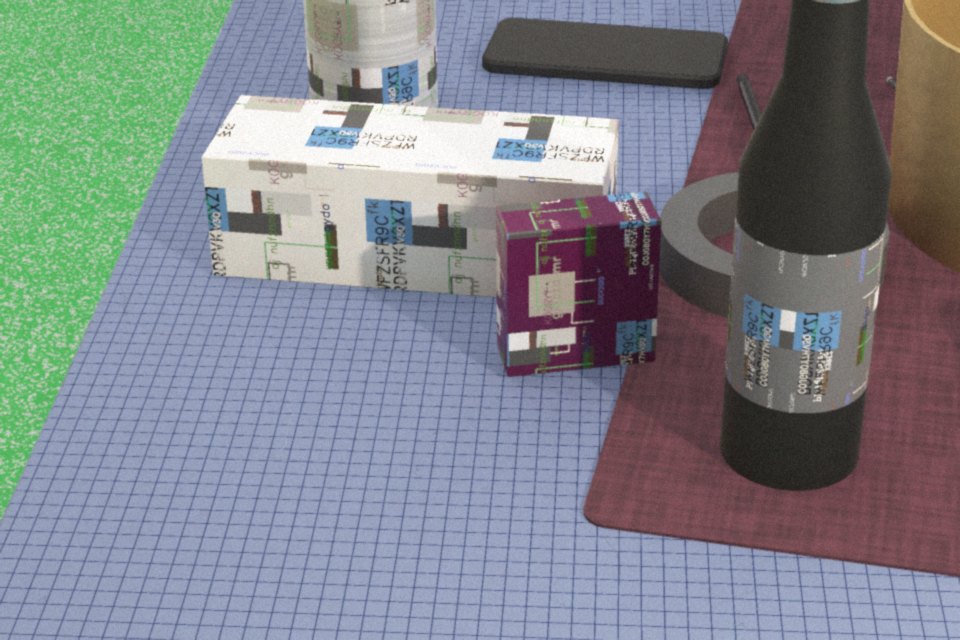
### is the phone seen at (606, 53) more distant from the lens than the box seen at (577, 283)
Yes

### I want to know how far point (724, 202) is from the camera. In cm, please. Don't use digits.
Ninety-nine centimetres

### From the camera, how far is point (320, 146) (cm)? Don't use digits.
Ninety-four centimetres

